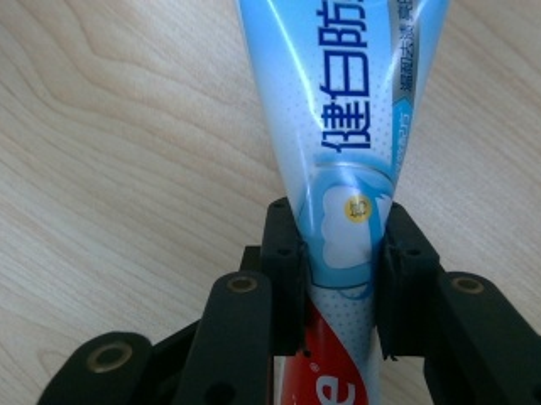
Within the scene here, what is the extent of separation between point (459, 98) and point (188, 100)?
109mm

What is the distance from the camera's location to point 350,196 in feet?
0.250

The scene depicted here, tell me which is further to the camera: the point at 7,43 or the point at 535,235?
the point at 7,43

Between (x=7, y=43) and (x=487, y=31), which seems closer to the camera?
(x=487, y=31)

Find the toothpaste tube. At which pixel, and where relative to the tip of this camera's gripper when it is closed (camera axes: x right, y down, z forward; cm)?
(347, 127), offset (-0.3, -2.2, -3.8)

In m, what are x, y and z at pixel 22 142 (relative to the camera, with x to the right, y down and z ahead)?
(-0.103, -0.025, 0.161)

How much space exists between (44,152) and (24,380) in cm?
9.7

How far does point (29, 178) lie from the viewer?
6.34 inches

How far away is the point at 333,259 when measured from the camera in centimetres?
8.0

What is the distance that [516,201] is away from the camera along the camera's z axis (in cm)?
13.9

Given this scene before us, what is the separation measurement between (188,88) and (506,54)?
128mm

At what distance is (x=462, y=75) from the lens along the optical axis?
0.460 feet

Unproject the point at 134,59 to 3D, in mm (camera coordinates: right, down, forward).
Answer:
(-55, -59, 155)

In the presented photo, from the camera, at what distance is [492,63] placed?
0.139 meters

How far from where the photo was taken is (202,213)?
0.153 meters

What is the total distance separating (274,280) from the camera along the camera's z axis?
0.252 feet

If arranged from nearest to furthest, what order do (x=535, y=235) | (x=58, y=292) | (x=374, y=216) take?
(x=374, y=216) → (x=535, y=235) → (x=58, y=292)

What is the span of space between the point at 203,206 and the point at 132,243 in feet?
0.110
